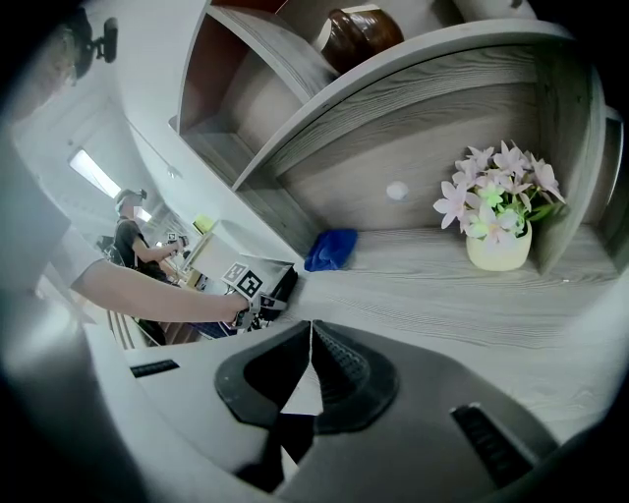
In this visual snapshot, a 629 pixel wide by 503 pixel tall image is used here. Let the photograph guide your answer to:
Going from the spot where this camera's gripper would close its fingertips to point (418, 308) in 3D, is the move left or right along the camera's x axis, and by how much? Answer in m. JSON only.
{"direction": "right", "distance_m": 0.196}

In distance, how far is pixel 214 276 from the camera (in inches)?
38.65

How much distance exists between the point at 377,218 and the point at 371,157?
0.172 metres

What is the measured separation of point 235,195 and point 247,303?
0.928ft

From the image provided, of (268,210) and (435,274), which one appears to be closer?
(435,274)

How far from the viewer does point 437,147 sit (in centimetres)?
18.3

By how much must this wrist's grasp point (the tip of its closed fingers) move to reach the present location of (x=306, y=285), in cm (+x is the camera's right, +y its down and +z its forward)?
(-2.3, 5.7, 35.1)

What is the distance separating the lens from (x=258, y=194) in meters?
0.396

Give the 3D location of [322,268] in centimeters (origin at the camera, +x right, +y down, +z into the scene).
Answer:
(2.2, 5.6, 45.1)

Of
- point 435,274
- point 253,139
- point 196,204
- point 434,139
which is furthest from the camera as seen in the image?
point 196,204

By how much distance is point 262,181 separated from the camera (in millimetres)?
399

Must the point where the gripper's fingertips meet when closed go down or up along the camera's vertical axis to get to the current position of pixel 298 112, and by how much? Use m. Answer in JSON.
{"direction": "up", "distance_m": 0.214}

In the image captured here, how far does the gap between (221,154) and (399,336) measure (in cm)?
57.7

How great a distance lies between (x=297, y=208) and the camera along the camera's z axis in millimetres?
487

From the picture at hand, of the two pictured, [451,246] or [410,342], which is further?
[451,246]

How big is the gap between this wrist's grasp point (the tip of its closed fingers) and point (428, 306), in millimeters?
248

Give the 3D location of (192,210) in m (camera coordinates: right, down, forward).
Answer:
(-1.658, -0.536, 1.621)

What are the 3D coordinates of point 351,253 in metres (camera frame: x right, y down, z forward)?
(0.105, 0.010, 0.428)

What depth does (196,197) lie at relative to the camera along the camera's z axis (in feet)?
3.779

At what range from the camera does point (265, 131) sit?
0.990 ft

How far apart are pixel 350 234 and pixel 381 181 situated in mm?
190

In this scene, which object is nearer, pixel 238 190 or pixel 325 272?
pixel 238 190

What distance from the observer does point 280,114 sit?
0.253 meters

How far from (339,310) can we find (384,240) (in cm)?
22.2

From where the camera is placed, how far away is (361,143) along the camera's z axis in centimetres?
25.0

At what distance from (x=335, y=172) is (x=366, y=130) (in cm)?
12.4

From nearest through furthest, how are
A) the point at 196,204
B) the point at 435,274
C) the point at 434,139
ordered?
the point at 434,139, the point at 435,274, the point at 196,204
